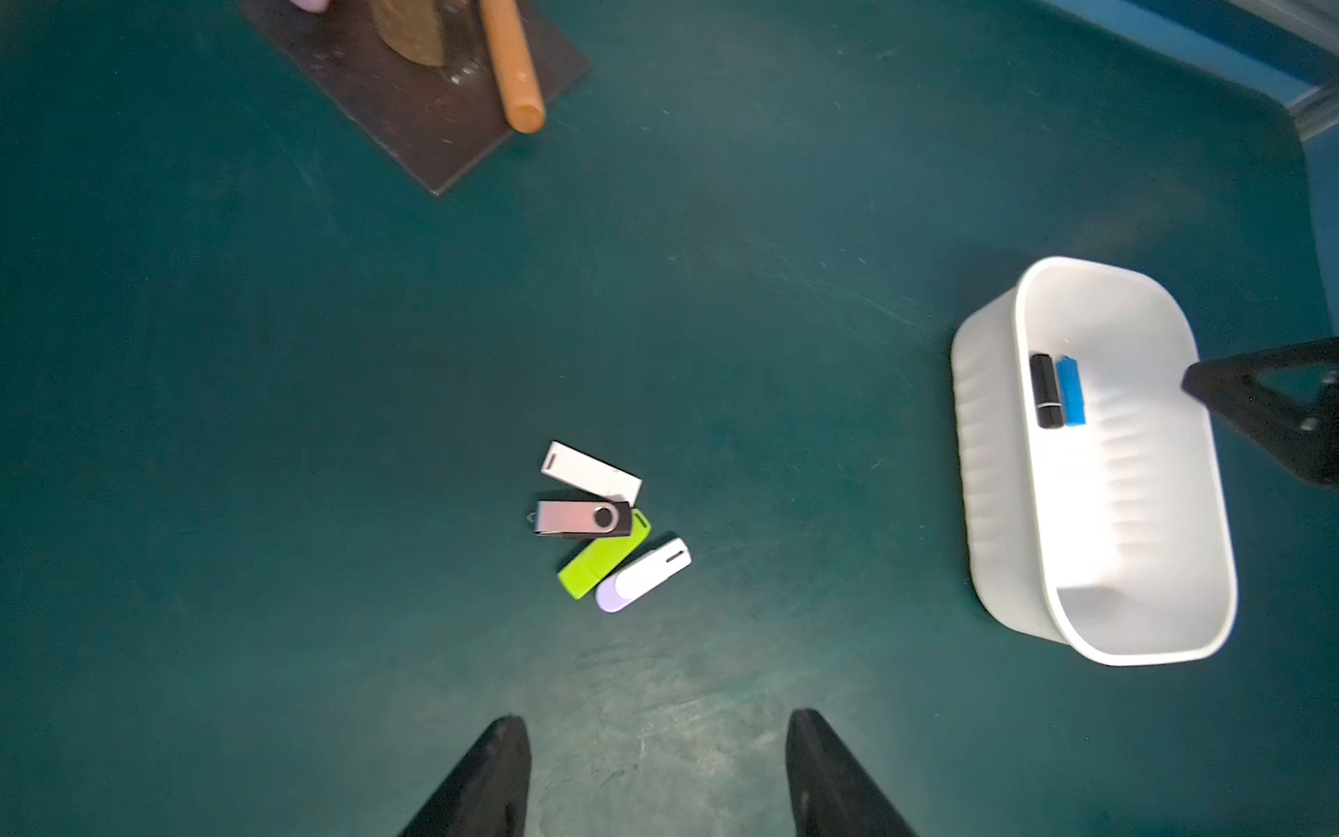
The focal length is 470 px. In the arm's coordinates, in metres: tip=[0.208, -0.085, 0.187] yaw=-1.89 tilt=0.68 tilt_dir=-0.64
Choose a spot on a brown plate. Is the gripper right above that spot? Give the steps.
Brown plate: pixel (434, 139)
Spot straight below the gripper: (585, 588)
Offset right in the image: about -0.096 m
Offset up in the image: about 0.242 m
Image right, in the arm's axes = (cos(yaw), sin(yaw)) = (cos(-1.89), sin(-1.89)) = (-0.314, -0.949)
Image up, in the arm's axes = (-sin(yaw), cos(yaw)) = (0.949, -0.314)
Move = offset right * image right + offset up * image up = -0.096 * (-0.314, -0.949) + 0.242 * (0.949, -0.314) = (0.260, 0.015) m
New position = tip + move = (0.208, -0.085) + (0.260, 0.015) = (0.468, -0.070) m
Distance to move = sqrt(0.260^2 + 0.015^2) = 0.260 m
Lined up (within 0.02 m)? 0.260 >= 0.02, so no
